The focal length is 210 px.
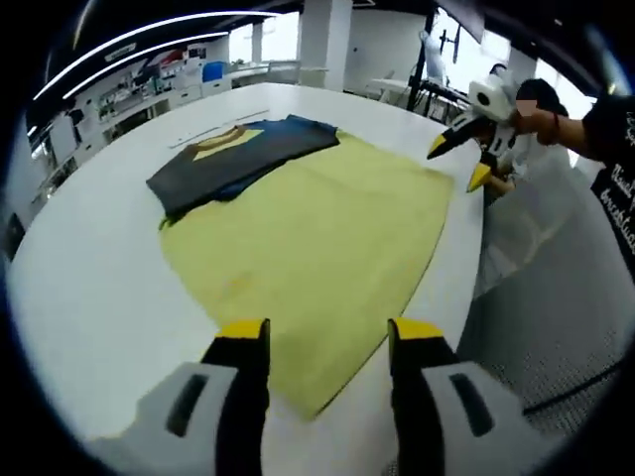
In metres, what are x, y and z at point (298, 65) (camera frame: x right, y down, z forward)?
(-0.375, -2.226, 2.093)

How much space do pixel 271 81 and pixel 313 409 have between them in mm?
3028

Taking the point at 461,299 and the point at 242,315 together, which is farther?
the point at 461,299

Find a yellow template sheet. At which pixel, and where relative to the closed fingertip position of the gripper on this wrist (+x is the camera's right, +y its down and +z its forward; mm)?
[317, 238], offset (-6, -46, 78)

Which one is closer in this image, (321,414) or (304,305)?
(321,414)

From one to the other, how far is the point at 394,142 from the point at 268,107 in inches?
15.65

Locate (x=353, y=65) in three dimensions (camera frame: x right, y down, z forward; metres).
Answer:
(0.650, -4.015, 3.778)

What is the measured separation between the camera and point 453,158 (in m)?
0.39

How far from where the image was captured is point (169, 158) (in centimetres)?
31.4

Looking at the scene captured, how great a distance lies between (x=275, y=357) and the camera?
126mm

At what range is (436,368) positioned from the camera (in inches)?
2.39

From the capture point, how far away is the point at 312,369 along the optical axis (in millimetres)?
122

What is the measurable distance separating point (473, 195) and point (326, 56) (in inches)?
174.40

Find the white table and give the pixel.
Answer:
(89, 297)

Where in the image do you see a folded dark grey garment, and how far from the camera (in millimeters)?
[238,159], 294 millimeters

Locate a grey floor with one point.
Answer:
(556, 317)

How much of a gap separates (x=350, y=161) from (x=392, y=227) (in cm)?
14.5

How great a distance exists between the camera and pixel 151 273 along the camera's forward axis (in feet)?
0.51

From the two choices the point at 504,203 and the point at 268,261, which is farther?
the point at 504,203

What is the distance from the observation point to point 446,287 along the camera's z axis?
17.3cm

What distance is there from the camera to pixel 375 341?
13.9 centimetres
